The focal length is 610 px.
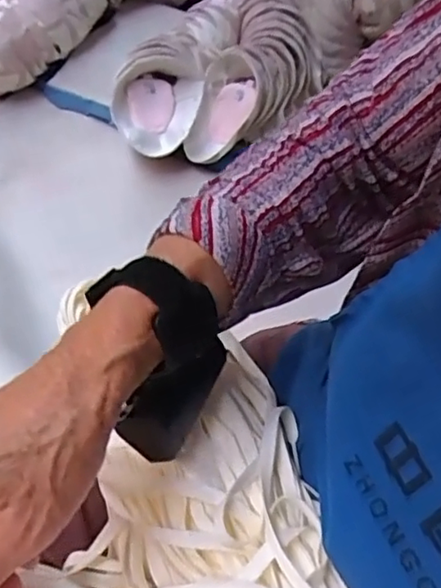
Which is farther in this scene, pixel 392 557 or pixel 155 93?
pixel 155 93

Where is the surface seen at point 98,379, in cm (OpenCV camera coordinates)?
(-4.9, 3.5, 25.2)

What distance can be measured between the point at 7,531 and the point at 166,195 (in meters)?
0.96

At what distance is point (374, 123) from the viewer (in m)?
0.31

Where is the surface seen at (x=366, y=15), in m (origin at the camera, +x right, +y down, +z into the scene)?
(0.294, -0.559, 1.190)

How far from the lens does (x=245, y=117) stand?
1.10 meters

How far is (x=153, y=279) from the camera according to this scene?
0.921 ft

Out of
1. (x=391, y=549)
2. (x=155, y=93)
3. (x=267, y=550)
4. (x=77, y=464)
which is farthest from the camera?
(x=155, y=93)

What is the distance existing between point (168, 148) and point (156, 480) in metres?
0.84

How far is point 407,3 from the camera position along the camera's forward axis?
3.695 feet

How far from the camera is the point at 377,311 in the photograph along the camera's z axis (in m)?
0.29

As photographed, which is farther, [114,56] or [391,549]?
[114,56]

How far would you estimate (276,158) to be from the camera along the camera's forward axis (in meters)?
0.32

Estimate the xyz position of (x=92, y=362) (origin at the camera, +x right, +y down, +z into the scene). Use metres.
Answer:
(-0.052, 0.028, 0.253)

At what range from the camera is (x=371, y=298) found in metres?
0.30

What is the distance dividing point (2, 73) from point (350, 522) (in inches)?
47.10

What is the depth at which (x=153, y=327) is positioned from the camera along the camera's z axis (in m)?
0.27

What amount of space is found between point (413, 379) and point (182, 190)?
0.95 m

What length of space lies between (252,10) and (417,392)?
1116 millimetres

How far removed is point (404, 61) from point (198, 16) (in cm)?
102.0

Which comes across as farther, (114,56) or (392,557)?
(114,56)

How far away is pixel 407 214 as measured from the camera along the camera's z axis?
0.29 m

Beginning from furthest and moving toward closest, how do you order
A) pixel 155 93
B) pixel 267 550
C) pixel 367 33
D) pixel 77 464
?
1. pixel 367 33
2. pixel 155 93
3. pixel 267 550
4. pixel 77 464
